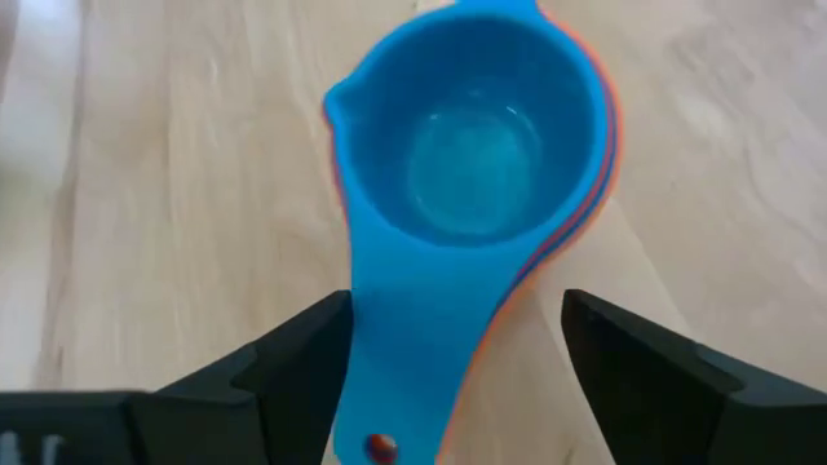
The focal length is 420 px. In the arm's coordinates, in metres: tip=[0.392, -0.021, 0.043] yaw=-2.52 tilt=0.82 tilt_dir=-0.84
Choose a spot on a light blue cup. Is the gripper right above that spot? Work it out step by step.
Light blue cup: pixel (469, 111)
Going straight down, the gripper lands at: (455, 305)
Error right in the image: about 0.007 m
Error up in the image: about 0.060 m
Image right, in the arm's axes = (cos(yaw), sin(yaw)) = (cos(-2.52), sin(-2.52)) = (-0.813, -0.582)
Image up, in the arm's axes = (-sin(yaw), cos(yaw)) = (0.582, -0.813)
Move = error right * image right + error up * image up = 0.007 * (-0.813, -0.582) + 0.060 * (0.582, -0.813) = (0.029, -0.053) m
New position = tip + move = (0.392, -0.021) + (0.029, -0.053) = (0.421, -0.074) m
Distance to move = sqrt(0.029^2 + (-0.053)^2) = 0.060 m
Lined up (within 0.02 m)? 0.060 >= 0.02, so no
